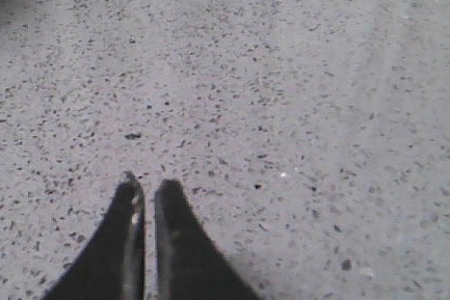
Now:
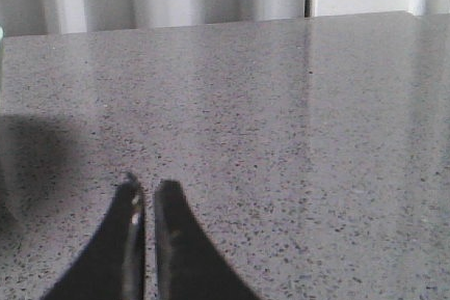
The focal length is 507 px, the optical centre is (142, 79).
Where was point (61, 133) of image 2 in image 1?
out of view
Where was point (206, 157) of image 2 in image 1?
out of view
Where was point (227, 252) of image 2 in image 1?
[192, 55]
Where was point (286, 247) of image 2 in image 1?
[255, 48]
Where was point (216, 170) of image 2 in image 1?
out of view
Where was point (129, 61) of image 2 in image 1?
out of view
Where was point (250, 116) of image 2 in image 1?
out of view
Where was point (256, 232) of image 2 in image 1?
[224, 35]
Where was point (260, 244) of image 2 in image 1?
[228, 46]
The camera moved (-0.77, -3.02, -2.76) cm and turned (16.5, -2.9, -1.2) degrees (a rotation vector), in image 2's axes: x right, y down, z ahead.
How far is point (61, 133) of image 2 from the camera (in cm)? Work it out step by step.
Match in image 1: out of view, so can't triangulate
Depth: about 39.5 cm
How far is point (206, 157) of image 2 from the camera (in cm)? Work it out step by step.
Match in image 1: out of view, so can't triangulate
Depth: about 34.4 cm
